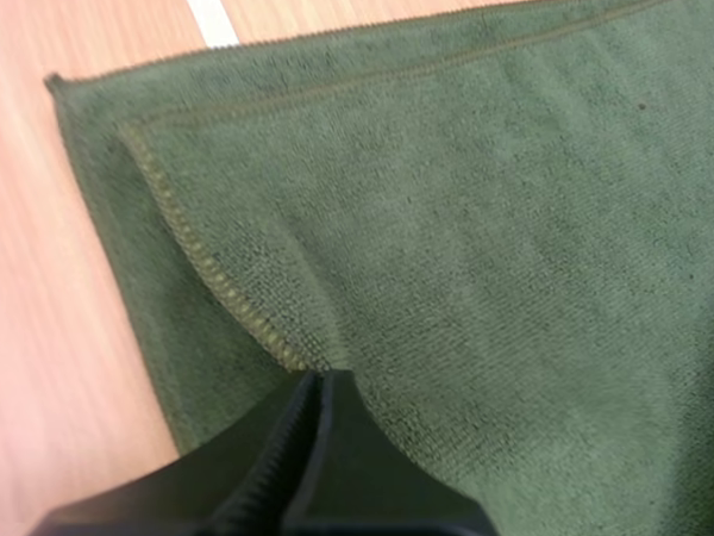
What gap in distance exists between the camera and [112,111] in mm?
157

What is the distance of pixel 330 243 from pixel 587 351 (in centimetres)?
11.1

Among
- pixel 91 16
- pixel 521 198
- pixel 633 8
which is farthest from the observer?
pixel 633 8

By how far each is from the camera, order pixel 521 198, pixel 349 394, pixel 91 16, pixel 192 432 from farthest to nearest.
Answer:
pixel 521 198 → pixel 91 16 → pixel 192 432 → pixel 349 394

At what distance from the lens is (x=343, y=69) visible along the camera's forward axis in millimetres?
185

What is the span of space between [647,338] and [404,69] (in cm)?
15.3

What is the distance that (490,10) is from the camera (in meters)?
0.21

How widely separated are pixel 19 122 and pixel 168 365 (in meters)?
0.09

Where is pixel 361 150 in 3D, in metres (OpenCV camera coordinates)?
(0.002, -0.046, 0.181)

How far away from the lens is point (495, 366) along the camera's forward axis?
0.556 feet

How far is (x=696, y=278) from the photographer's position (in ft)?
0.68

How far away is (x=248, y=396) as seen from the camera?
0.15m

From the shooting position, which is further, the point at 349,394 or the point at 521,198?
the point at 521,198

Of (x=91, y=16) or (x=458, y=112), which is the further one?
(x=458, y=112)

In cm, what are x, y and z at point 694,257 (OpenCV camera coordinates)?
(15.8, -0.5, 21.0)

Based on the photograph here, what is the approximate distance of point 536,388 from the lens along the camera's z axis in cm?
17.1

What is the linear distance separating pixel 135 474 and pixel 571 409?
15.0 centimetres

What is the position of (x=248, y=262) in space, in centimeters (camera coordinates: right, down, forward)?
(-3.5, -0.2, 15.1)

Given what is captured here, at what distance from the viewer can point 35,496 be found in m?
0.13

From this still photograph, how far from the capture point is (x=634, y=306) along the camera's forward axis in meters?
0.19

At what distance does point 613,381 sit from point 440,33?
0.16m

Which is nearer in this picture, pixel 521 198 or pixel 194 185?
pixel 194 185

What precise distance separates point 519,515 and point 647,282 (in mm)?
115
